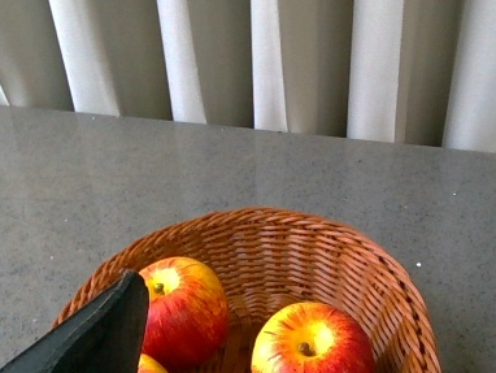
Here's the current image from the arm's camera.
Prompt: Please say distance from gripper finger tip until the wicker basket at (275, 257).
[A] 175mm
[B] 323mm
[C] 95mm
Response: B

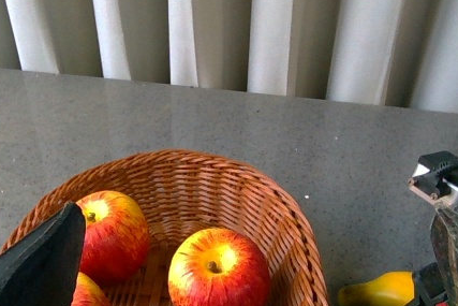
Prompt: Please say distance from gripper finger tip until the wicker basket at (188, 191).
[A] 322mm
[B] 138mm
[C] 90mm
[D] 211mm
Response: A

